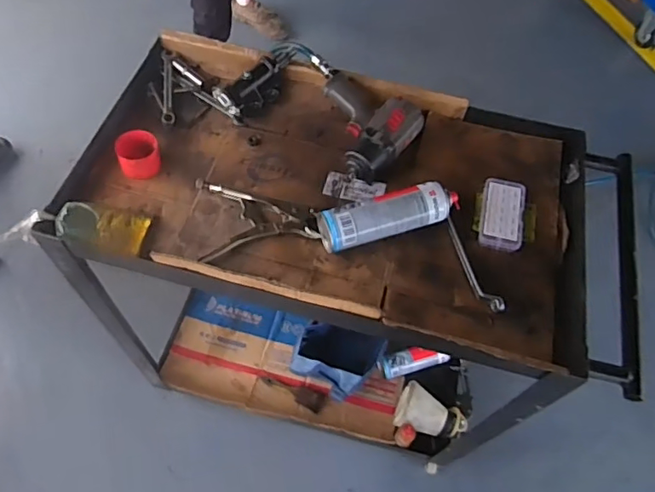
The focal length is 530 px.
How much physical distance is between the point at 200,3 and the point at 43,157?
79.6 centimetres

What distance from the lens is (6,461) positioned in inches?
56.30

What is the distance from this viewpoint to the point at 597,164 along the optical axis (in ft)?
3.16

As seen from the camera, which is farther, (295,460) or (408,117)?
(295,460)

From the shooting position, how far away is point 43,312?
1.59 m

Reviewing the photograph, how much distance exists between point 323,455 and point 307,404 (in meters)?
0.15

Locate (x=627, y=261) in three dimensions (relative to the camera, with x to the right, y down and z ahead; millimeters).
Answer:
(487, 26, 861)

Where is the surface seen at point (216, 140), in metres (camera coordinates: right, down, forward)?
(-0.195, -0.185, 0.932)

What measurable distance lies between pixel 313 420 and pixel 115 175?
907 mm

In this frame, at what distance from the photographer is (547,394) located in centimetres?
82.5

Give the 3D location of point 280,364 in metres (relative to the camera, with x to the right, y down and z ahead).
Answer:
(-0.133, 0.338, 1.511)

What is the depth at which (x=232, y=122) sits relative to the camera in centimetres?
96.3

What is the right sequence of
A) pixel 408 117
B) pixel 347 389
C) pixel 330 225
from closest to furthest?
pixel 330 225 → pixel 408 117 → pixel 347 389

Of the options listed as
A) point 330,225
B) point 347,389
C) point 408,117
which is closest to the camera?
point 330,225

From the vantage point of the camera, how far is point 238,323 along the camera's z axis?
5.186 feet

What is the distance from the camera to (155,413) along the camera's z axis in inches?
58.58

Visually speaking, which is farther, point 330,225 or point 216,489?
point 216,489

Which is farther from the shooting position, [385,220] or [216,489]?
[216,489]

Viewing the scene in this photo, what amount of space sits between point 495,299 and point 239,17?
1964 millimetres

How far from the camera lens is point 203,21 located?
1849mm

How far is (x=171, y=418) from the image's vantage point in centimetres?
148.7

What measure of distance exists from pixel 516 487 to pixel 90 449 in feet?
4.44

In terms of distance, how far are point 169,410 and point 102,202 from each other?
0.84 meters
